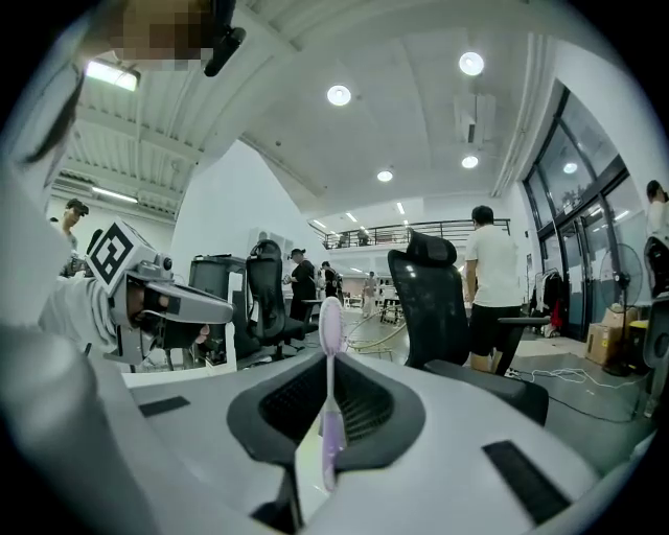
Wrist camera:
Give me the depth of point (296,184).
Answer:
Point (296,184) sits about 5.56 meters away.
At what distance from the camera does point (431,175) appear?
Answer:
That's 4.36 meters.
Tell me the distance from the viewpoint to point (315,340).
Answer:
Maybe 2.41 meters.
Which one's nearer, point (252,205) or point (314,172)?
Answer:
Point (252,205), I think.
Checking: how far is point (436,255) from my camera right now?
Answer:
It's roughly 0.71 meters from the lens.
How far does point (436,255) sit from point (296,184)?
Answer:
Looks like 6.27 meters.
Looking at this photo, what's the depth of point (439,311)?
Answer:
I'd say 0.60 meters.
